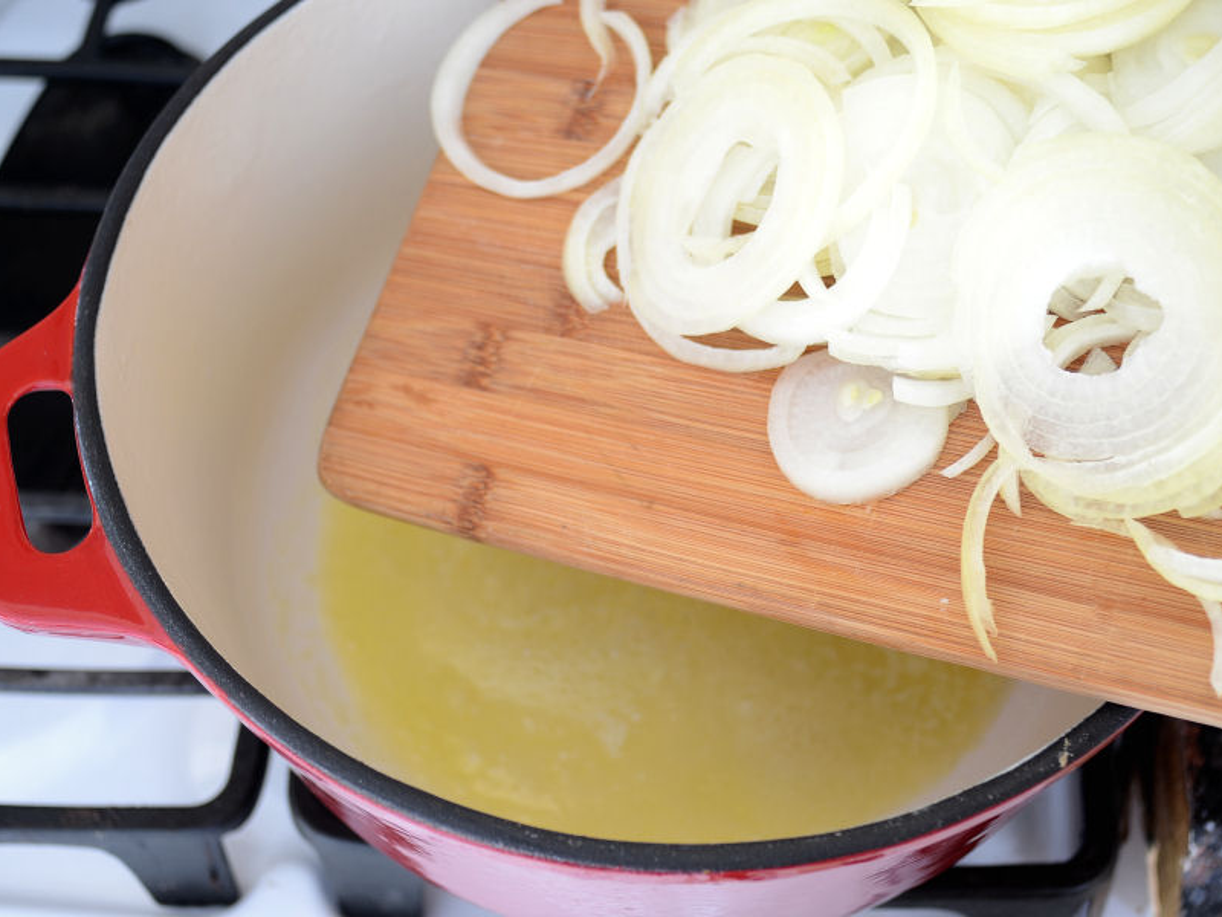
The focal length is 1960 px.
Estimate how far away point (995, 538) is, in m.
0.448
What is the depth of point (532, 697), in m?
0.534
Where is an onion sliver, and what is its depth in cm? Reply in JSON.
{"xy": [1163, 263], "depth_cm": 42.5}
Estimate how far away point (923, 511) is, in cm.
45.4
